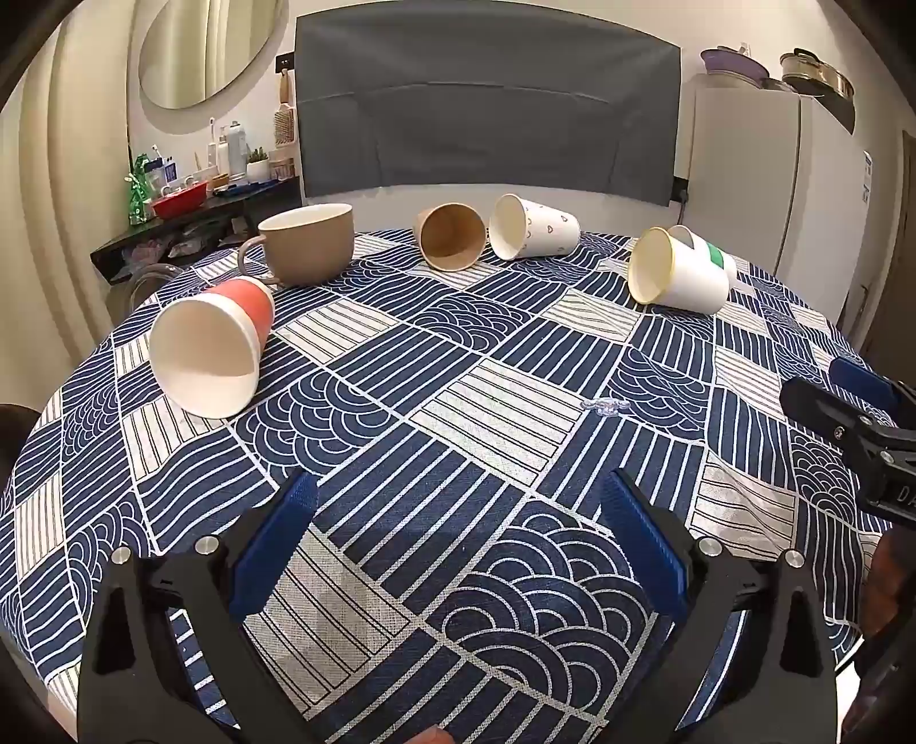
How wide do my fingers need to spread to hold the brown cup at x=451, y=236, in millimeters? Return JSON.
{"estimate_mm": 70}
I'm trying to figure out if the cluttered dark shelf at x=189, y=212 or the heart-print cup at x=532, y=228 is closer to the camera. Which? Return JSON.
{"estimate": "heart-print cup"}
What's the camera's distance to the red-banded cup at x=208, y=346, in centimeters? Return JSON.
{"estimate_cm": 17.0}
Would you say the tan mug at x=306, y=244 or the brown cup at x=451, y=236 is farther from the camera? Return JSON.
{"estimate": "brown cup"}
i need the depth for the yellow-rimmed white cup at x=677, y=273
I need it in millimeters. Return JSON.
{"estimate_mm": 247}
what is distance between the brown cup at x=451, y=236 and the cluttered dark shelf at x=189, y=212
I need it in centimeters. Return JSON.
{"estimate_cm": 76.8}
